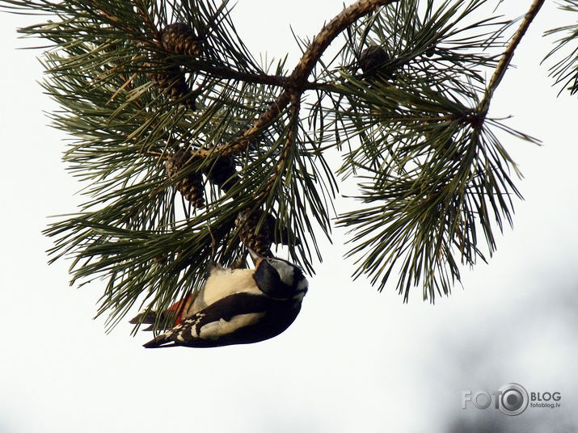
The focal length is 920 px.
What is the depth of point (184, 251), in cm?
80.5
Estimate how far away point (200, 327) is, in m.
0.86
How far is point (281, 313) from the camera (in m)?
0.85
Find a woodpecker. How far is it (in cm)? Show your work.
Location: (238, 306)
Edges: (144, 345), (305, 279)
Apparent size = sqrt((305 - 144)^2 + (345 - 279)^2) = 174 px
True size ≈ 16.2 cm
Depth = focal length * true size / apparent size = 920 * 16.2 / 174 = 85.7 cm
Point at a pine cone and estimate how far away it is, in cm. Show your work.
Location: (187, 181)
Edges: (173, 154), (201, 207)
Apparent size = sqrt((201 - 173)^2 + (207 - 154)^2) = 60 px
True size ≈ 5.3 cm
Depth = focal length * true size / apparent size = 920 * 5.3 / 60 = 81.3 cm
